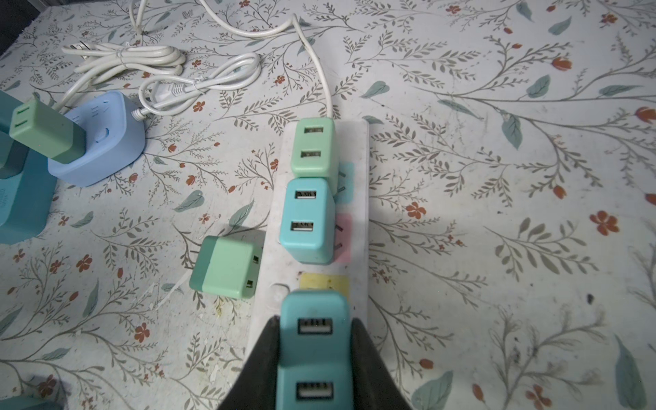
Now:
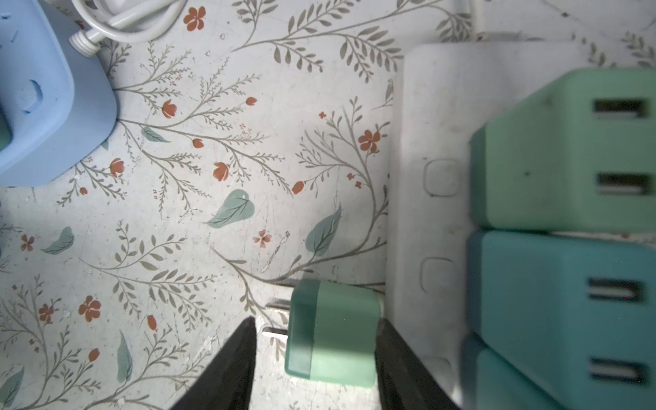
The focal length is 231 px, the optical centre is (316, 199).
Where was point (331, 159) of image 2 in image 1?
[253, 173]
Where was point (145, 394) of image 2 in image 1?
[97, 326]
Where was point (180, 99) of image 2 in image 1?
[179, 143]
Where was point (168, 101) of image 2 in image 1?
[173, 144]
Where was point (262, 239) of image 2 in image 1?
[204, 219]
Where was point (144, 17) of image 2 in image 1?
[172, 104]
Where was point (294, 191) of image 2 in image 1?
[229, 191]
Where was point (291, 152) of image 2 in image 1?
[232, 170]
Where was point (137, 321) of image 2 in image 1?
[111, 272]
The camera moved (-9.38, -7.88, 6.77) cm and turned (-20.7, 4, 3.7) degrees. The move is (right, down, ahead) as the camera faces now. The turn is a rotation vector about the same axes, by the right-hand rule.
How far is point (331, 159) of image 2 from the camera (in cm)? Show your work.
Match in image 1: (253, 173)
Lens distortion: small
Without the rotation = (253, 173) rotated by (20.7, -4, -3.7) degrees = (222, 84)
Parallax in x = 222 - 331 = -109 px
Pixels from centre = 222 - 316 = -94 px
Depth = (focal length * move right - pixels from centre * move ahead) / parallax = (231 * (-9.38) - (-94) * 6.77) / (-109) = (-2166.78 - (-636.38)) / (-109) = -1530.4 / (-109) = 14.0 cm
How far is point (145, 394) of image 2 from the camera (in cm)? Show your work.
Match in image 1: (97, 326)
Lens distortion: small, but non-square pixels can throw off triangulation
Depth by eye ≈ 15.2 cm
